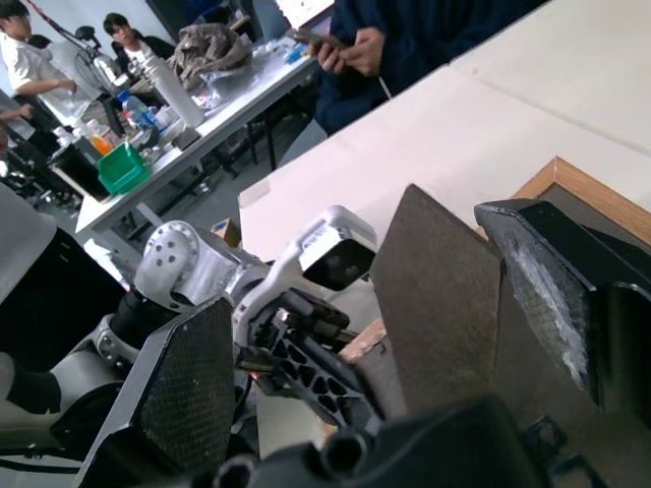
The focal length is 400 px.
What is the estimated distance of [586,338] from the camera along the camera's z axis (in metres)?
0.064

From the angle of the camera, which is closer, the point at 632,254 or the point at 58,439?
the point at 632,254

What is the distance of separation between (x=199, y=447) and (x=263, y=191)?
0.541m

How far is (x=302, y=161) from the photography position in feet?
1.996

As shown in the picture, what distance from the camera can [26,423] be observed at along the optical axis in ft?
0.960

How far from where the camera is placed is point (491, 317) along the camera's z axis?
0.097 meters

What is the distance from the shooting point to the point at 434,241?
11.2cm

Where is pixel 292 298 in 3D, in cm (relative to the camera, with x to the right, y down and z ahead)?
(-1.7, 3.3, 24.6)

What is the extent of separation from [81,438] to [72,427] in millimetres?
14

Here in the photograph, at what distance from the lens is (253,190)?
2.003ft

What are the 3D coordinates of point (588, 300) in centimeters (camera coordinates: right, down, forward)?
(4.1, 0.9, 6.1)

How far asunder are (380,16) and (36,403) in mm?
920

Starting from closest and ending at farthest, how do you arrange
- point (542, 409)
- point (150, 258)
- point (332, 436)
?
point (332, 436) → point (542, 409) → point (150, 258)

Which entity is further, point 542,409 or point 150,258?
point 150,258

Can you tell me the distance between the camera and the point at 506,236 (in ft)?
0.281

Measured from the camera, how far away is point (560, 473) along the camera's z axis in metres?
0.074

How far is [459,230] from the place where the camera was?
0.333 feet

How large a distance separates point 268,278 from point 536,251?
0.652ft

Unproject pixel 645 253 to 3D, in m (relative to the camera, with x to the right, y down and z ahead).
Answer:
(0.053, 0.002, 0.065)

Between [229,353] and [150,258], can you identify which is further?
[150,258]

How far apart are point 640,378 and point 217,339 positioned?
3.25 inches

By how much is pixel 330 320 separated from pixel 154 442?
18.7 centimetres

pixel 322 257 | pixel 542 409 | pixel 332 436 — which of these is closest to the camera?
pixel 332 436
